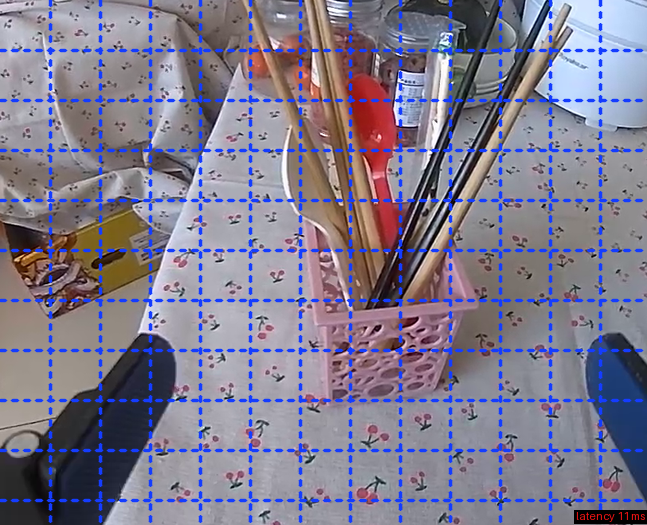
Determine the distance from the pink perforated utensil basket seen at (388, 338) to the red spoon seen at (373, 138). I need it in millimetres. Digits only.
101
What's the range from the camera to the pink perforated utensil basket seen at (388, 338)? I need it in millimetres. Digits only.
238
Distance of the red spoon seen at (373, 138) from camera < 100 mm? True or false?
false
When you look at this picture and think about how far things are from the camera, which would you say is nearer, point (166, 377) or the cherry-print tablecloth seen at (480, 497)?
point (166, 377)
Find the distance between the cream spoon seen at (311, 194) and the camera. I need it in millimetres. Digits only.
245
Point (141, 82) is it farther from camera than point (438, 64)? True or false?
true
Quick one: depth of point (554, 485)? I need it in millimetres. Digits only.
249
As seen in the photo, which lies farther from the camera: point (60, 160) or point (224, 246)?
point (60, 160)
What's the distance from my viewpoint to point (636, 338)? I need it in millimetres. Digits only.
313
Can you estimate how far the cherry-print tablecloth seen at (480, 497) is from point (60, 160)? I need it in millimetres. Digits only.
601
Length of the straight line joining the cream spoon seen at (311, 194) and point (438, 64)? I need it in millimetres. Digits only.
95
